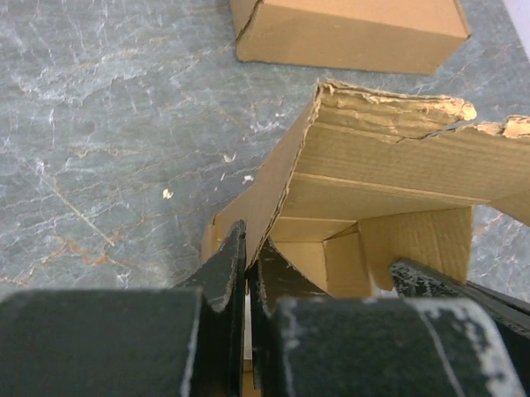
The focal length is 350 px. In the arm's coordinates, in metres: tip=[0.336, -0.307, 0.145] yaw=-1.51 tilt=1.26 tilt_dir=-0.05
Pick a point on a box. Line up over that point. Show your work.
Box: at (401, 23)
Where the gripper would land: (191, 270)
Gap right in the image ≈ 0.185 m
Gap up in the image ≈ 0.244 m
Image right, in the arm's axes = (cos(yaw), sin(yaw)) = (cos(-1.51), sin(-1.51)) = (0.061, -0.998)
Image up, in the arm's axes = (-sin(yaw), cos(yaw)) = (0.998, 0.061)
Move = gap right * image right + gap up * image up = 0.185 * (0.061, -0.998) + 0.244 * (0.998, 0.061) = (0.255, -0.170) m
Target = tip + move = (0.336, -0.307) + (0.255, -0.170) = (0.591, -0.477) m
Distance to move = sqrt(0.255^2 + (-0.170)^2) = 0.306 m
Already lined up (within 0.02 m)? 0.306 >= 0.02, so no
